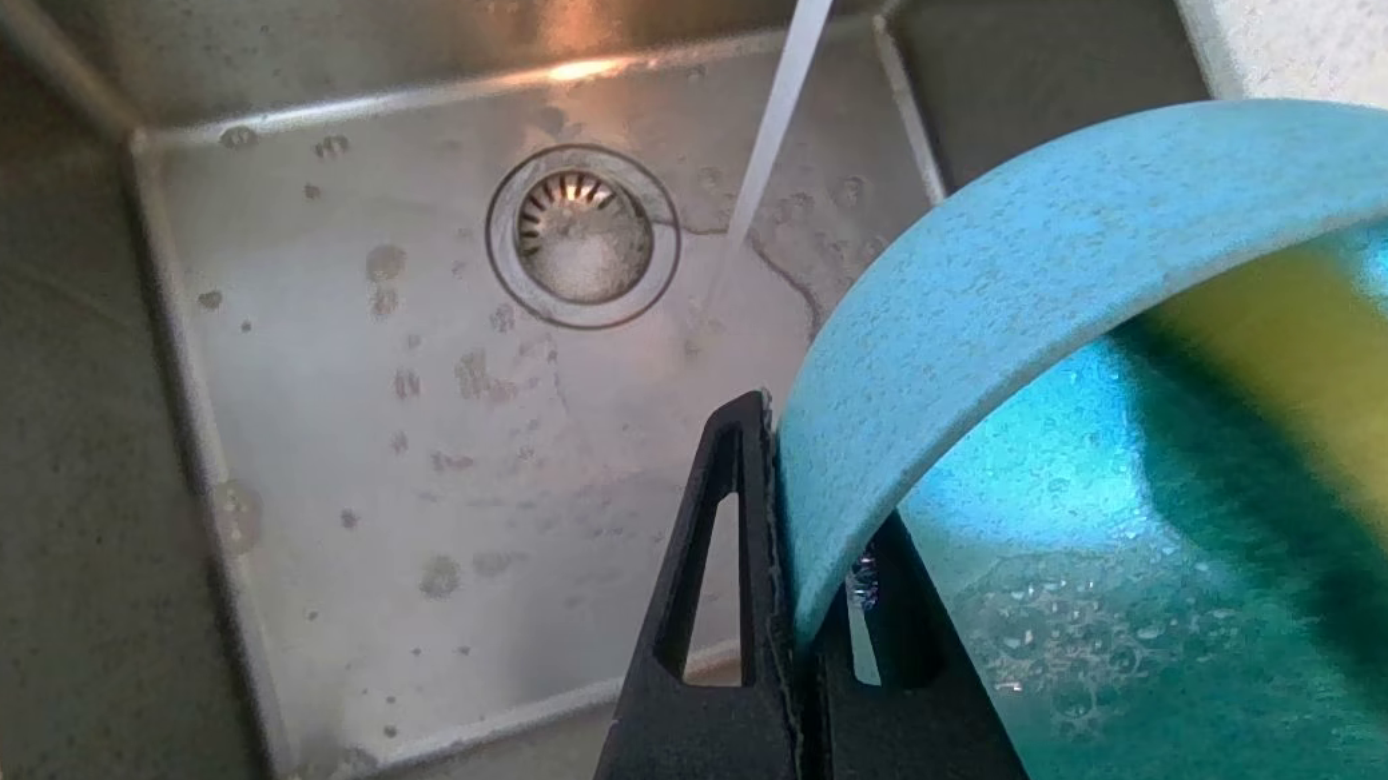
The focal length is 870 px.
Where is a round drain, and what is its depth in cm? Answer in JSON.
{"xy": [583, 241], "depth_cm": 51.5}
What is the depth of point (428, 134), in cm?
50.4
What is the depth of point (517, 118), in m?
0.516
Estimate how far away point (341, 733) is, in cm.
45.3
